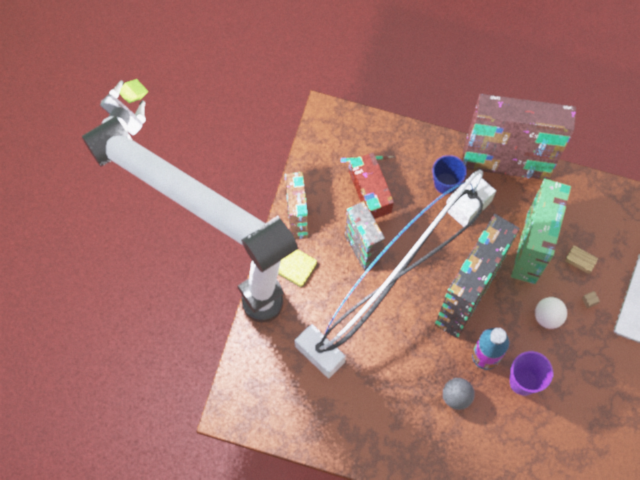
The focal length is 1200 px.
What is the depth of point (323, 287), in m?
2.625
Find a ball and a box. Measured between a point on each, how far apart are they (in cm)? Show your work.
Ball: pixel (458, 393), depth ≈ 248.6 cm
Box: pixel (476, 275), depth ≈ 234.0 cm
Difference across the image ≈ 24.9 cm
Depth difference = 248.6 - 234.0 = 14.6 cm
Straight-line distance = sqrt(difference across the image^2 + depth difference^2) = sqrt(24.9^2 + 14.6^2) = 28.9 cm
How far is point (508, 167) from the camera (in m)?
2.668
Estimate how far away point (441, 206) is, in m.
2.686
